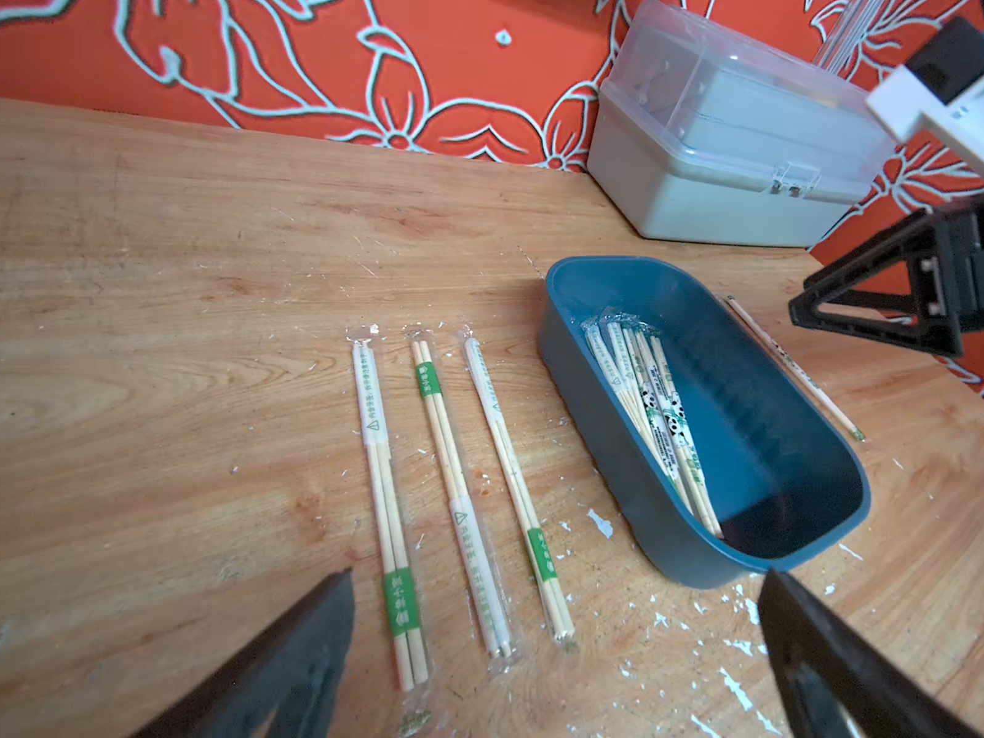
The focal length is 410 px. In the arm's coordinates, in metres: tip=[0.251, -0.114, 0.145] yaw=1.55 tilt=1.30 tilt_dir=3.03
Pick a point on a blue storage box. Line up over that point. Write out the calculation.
Blue storage box: pixel (786, 480)
Spot straight below the gripper: (463, 707)
Gap right in the image ~ 0.223 m
Gap up in the image ~ 0.135 m
Image right, in the arm's axes = (cos(yaw), sin(yaw)) = (cos(1.55), sin(1.55)) = (0.021, 1.000)
Image up, in the arm's axes = (-sin(yaw), cos(yaw)) = (-1.000, 0.021)
Move = gap right * image right + gap up * image up = 0.223 * (0.021, 1.000) + 0.135 * (-1.000, 0.021) = (-0.130, 0.226) m
Target = tip + move = (0.251, -0.114) + (-0.130, 0.226) = (0.121, 0.112) m
Length of the move = sqrt((-0.130)**2 + 0.226**2) = 0.261 m
Already lined up (within 0.02 m)? 0.261 >= 0.02, so no
